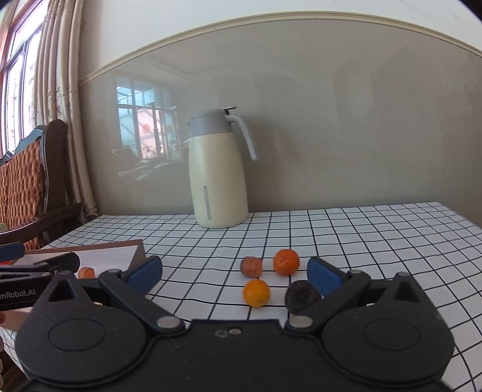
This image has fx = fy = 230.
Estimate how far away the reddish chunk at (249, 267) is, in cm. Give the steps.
Physical span ≈ 3.3 cm
Edge pixels: (239, 267), (262, 267)
Span in pixels = 262 − 239 = 23 px
Distance from the camera = focal length × physical span ÷ span in pixels = 230 × 3.3 ÷ 23 = 33.0 cm
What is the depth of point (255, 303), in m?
0.248
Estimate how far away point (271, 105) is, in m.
0.547
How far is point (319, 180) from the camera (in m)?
0.571
